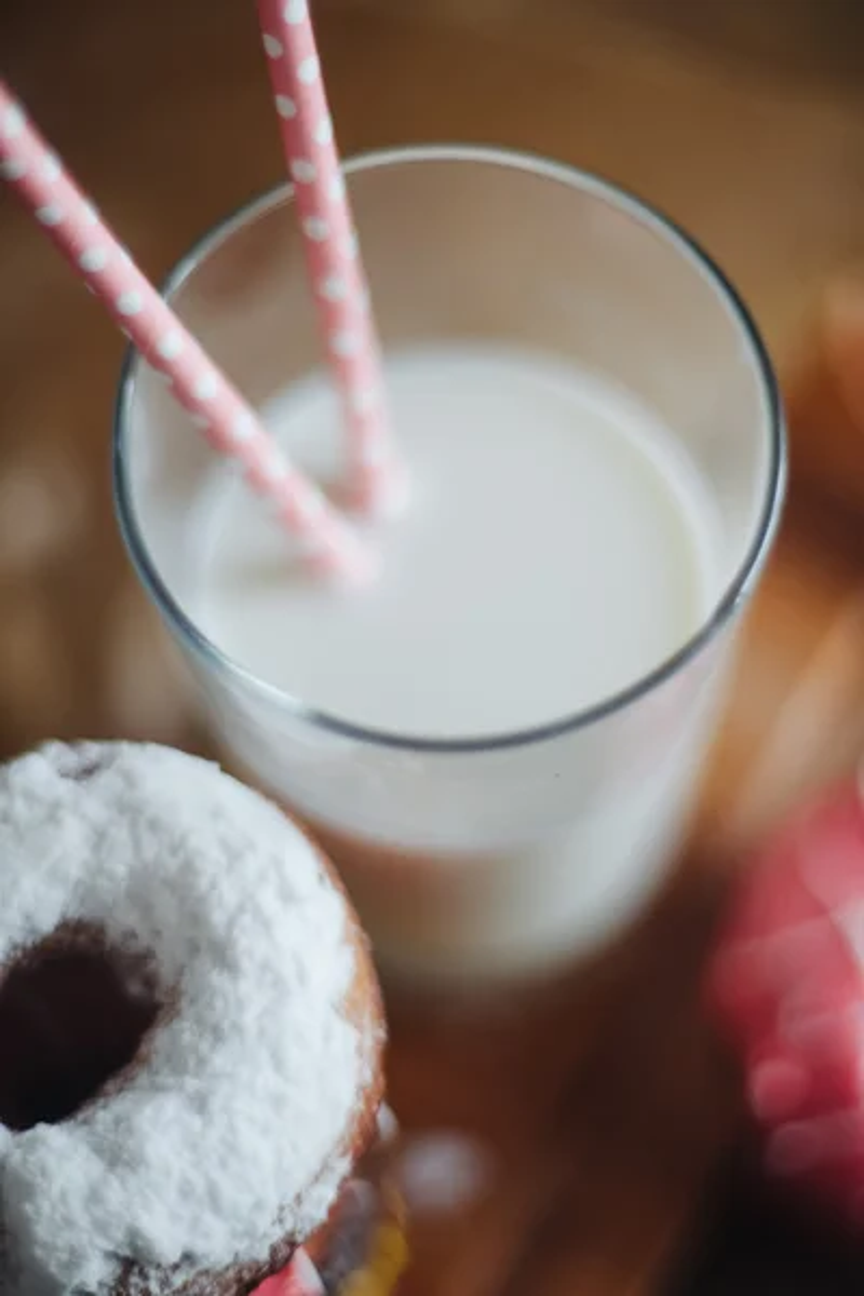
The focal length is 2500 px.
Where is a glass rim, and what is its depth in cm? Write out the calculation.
Position in the image: (579, 716)
Edge pixels: (126, 534), (774, 379)
Size in pixels = sqrt((774 - 126)^2 + (534 - 379)^2) = 666 px
Physical size: about 8.1 cm
Depth = focal length * physical size / size in pixels = 2500 * 8.1 / 666 = 30.4 cm
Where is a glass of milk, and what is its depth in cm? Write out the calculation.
Position in the image: (491, 562)
Edge pixels: (465, 147), (484, 983)
Size in pixels = sqrt((484 - 465)^2 + (983 - 147)^2) = 836 px
Physical size: about 11.4 cm
Depth = focal length * physical size / size in pixels = 2500 * 11.4 / 836 = 34.1 cm
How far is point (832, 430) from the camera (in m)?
0.392
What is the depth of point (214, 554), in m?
0.349
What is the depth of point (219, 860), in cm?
25.1
